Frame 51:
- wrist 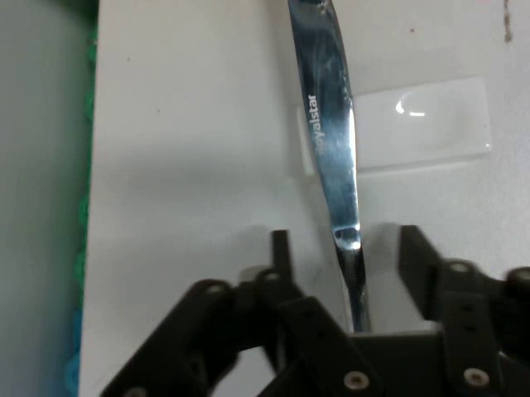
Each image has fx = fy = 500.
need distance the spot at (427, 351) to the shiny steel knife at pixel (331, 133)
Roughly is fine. about 11 cm
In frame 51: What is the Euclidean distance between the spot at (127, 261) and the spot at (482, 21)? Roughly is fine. about 19 cm
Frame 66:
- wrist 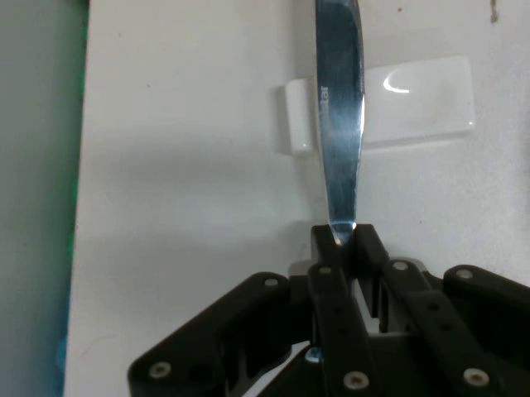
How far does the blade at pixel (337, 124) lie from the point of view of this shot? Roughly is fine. about 19 cm
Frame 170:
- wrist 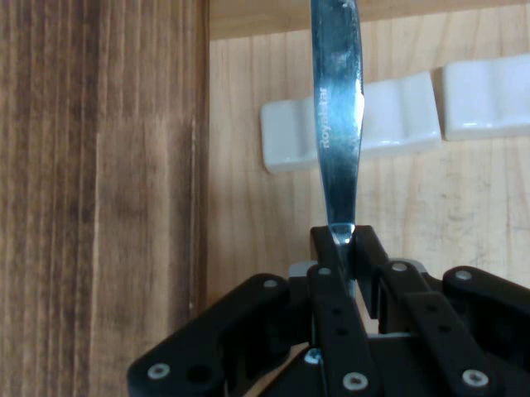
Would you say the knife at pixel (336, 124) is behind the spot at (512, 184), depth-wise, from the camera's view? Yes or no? no
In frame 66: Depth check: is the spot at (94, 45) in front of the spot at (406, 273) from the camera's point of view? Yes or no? no
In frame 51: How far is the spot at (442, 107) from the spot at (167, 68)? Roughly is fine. about 12 cm
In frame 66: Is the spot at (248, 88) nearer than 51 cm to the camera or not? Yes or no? yes
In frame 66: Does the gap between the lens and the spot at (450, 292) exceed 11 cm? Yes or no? yes
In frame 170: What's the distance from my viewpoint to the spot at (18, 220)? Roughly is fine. about 24 cm
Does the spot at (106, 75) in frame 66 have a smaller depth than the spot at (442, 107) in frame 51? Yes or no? no
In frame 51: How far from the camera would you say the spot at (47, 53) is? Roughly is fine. about 42 cm
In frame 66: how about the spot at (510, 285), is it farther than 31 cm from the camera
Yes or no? no
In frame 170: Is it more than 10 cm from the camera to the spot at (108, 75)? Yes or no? yes
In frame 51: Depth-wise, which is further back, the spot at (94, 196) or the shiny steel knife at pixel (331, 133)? the spot at (94, 196)
